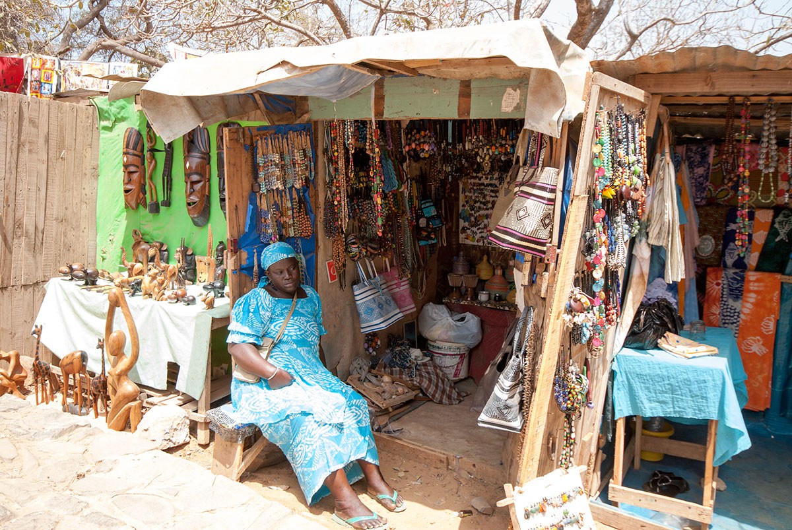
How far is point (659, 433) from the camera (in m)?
4.63
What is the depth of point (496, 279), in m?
6.36
